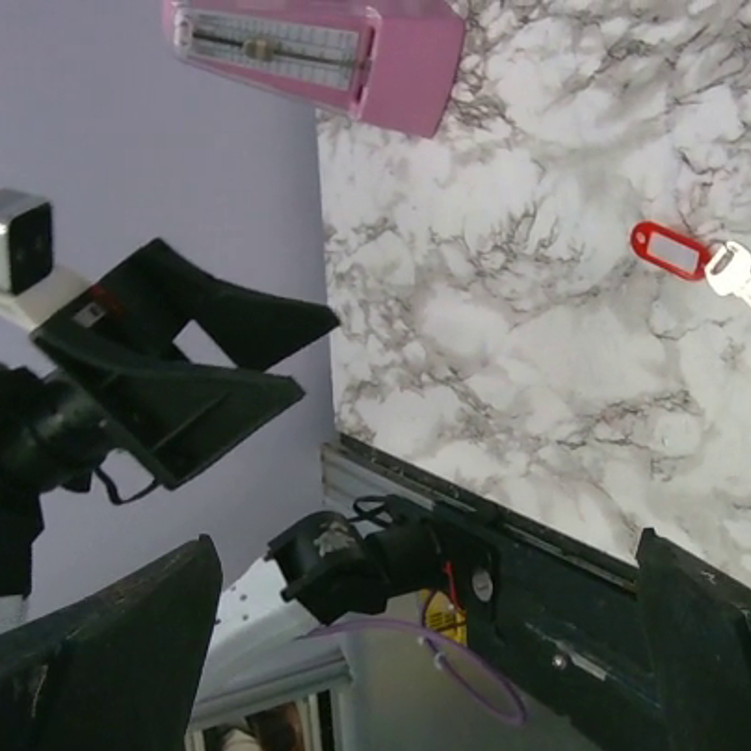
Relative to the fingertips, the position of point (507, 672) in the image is lower.
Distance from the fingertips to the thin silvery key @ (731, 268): 290 mm.
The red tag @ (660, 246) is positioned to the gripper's right.
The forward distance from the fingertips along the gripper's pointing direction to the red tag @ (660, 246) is 262 mm.
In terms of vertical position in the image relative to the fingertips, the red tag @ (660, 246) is further up.
